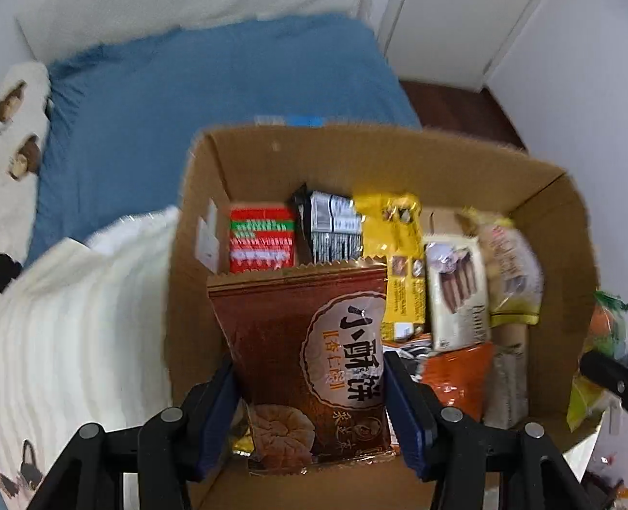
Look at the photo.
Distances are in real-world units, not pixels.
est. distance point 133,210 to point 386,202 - 60.6cm
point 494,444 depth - 6.2cm
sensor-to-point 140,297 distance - 20.9cm
